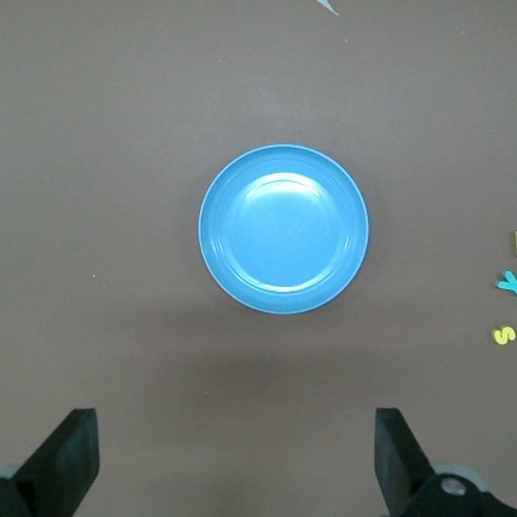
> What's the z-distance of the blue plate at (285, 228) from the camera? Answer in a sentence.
The range from the camera to the blue plate at (285, 228) is 564 mm.
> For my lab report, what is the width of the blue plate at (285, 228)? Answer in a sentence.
The physical width of the blue plate at (285, 228) comes out to 197 mm.
